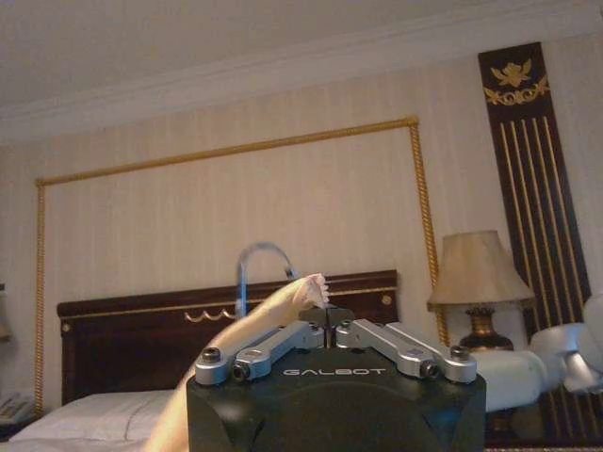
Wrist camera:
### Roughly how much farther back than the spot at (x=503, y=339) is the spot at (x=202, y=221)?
That's about 0.61 meters.

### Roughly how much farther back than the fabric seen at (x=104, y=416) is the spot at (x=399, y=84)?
That's about 0.39 meters.

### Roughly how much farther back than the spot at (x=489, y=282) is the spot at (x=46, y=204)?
That's about 0.90 meters.

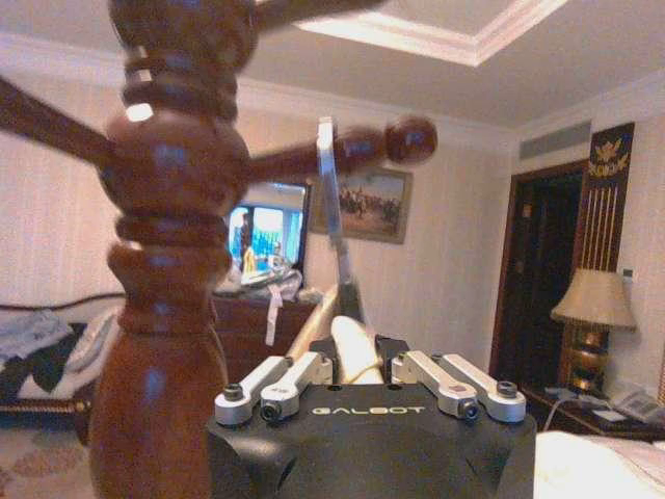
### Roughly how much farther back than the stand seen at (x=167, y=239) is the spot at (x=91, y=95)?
That's about 2.74 meters.

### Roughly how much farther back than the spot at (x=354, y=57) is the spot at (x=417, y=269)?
That's about 0.97 meters.

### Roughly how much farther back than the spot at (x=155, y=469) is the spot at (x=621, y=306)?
That's about 2.07 meters.

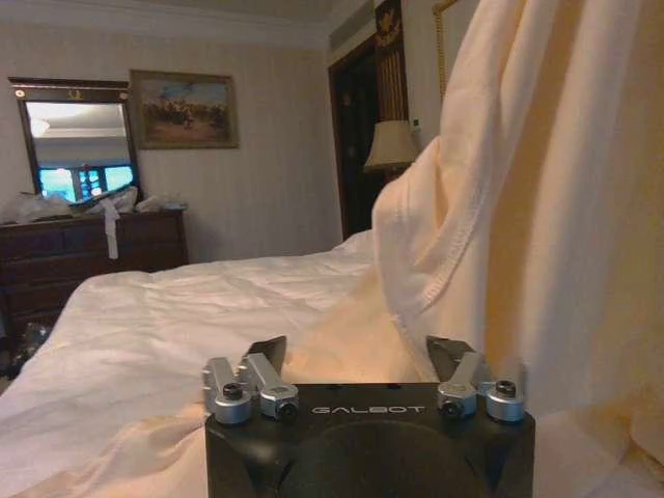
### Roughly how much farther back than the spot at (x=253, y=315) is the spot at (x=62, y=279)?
That's about 1.93 meters.

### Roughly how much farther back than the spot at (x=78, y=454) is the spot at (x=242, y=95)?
That's about 3.27 meters.

